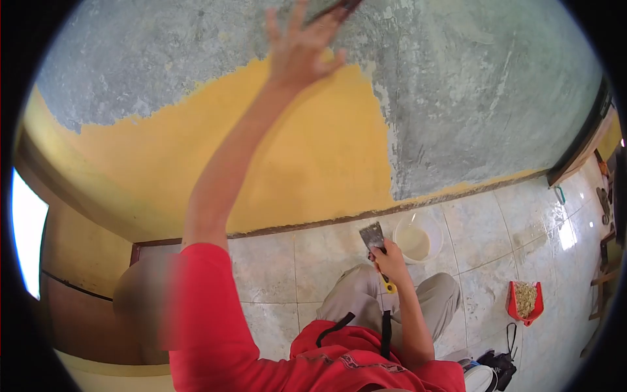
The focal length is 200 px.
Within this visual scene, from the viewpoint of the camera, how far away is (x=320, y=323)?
516 mm

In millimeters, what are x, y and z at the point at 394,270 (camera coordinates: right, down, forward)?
(167, 167, 420)

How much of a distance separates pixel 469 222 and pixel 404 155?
606mm

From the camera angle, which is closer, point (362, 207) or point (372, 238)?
point (372, 238)

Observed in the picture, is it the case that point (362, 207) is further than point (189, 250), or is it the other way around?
point (362, 207)

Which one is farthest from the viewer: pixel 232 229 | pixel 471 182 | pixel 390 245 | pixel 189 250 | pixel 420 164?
pixel 232 229

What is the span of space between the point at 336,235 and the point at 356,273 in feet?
0.915

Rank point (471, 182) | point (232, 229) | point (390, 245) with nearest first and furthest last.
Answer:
point (390, 245) < point (471, 182) < point (232, 229)

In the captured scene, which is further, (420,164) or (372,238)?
(420,164)

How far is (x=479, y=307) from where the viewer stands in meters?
0.621

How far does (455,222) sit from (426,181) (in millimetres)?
340

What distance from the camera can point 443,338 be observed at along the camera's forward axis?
0.610 m

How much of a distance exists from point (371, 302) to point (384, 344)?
7.20 inches

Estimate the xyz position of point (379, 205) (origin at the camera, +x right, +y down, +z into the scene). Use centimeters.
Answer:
(25.6, 3.7, 86.2)

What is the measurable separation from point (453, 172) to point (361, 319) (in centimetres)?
64.4

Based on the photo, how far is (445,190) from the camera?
31.38 inches

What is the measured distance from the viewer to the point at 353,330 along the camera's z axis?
1.571 feet

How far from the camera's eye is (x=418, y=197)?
0.826m

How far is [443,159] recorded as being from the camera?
1.932ft

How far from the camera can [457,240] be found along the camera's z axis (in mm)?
796

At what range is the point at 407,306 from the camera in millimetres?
375

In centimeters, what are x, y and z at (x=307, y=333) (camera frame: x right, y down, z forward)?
(-4.1, 39.2, 48.3)

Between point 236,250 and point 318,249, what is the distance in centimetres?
48.0
